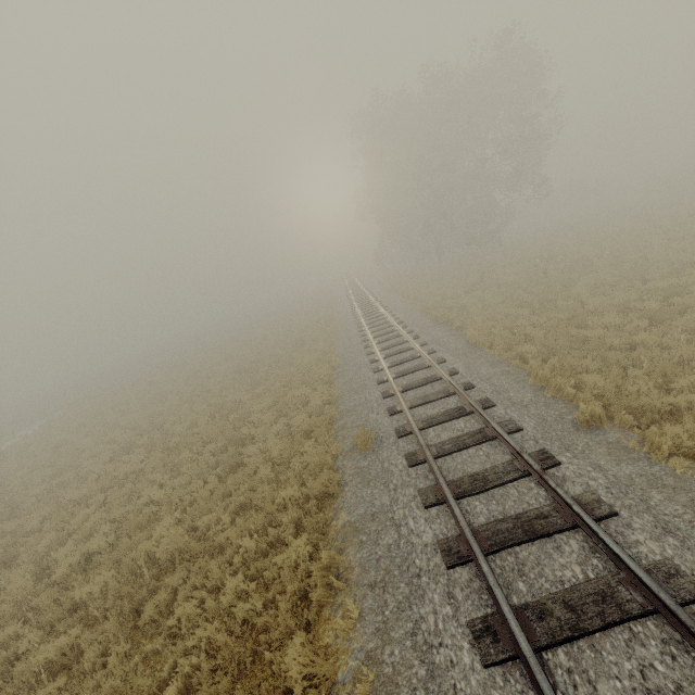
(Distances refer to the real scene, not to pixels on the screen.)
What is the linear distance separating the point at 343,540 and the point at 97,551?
725 centimetres

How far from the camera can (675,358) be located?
8.08 meters

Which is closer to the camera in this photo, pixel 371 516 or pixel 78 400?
pixel 371 516

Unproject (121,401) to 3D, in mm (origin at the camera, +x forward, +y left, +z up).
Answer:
(27109, 17663, -4193)

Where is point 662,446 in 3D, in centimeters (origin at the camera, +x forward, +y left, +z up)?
(570, -518, -163)

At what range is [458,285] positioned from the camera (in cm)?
2561

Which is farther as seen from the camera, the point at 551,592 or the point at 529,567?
the point at 529,567

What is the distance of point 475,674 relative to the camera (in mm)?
3723

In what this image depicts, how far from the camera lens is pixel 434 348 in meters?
13.6

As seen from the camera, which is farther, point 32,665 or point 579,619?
point 32,665

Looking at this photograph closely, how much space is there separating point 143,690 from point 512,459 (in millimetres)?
6979

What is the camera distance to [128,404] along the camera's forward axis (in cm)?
2462

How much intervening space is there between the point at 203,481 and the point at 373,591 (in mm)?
7728

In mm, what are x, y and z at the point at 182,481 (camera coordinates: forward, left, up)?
(10859, 5141, -4191)

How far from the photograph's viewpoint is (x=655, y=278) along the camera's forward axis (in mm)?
13570

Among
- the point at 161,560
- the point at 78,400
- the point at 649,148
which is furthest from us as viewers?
the point at 649,148

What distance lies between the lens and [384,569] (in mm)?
5441

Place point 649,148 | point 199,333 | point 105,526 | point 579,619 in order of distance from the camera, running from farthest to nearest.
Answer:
1. point 649,148
2. point 199,333
3. point 105,526
4. point 579,619

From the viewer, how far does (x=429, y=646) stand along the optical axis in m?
4.23

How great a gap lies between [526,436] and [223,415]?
504 inches

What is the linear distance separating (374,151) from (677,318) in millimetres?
32129
